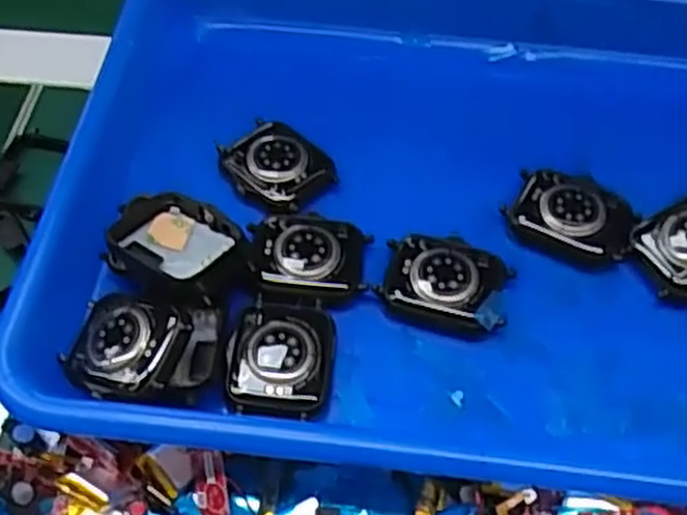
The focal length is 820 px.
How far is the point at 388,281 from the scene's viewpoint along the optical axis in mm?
304

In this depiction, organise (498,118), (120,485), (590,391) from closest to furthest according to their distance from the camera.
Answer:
(120,485), (590,391), (498,118)

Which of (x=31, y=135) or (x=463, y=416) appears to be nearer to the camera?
(x=463, y=416)

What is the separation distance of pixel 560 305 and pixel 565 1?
164 millimetres

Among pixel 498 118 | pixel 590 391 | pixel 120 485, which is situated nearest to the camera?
pixel 120 485

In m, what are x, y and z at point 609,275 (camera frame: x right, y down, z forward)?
(0.100, 0.007, 0.313)

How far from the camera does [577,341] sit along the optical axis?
0.986ft

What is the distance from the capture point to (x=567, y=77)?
0.392 metres

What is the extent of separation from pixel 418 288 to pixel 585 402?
70mm

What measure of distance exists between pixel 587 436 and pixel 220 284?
13.5cm

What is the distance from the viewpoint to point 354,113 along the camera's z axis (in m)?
0.365

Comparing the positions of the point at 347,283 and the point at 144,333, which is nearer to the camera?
the point at 144,333

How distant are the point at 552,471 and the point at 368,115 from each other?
6.75 inches

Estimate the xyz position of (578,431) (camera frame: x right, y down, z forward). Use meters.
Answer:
(0.080, 0.059, 0.283)

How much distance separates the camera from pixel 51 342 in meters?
0.281

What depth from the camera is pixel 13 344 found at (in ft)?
0.885

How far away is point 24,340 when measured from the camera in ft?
0.897

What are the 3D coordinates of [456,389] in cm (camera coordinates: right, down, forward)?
(4.0, 4.6, 29.1)

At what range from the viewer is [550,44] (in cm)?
40.0

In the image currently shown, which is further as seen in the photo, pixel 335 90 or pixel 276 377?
pixel 335 90

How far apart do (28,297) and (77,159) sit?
6.2 centimetres

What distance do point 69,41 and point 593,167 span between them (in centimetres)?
29.3

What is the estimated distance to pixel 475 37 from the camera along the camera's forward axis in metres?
0.396
